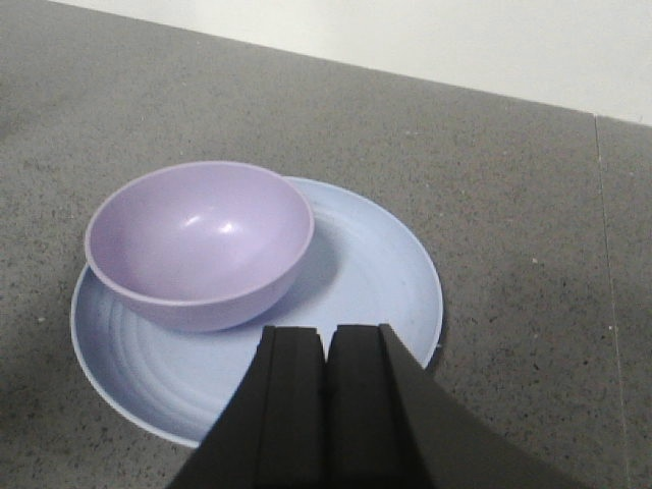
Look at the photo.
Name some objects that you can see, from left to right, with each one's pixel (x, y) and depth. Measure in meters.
1. purple bowl: [207, 246]; 0.357 m
2. light blue plate: [363, 265]; 0.363 m

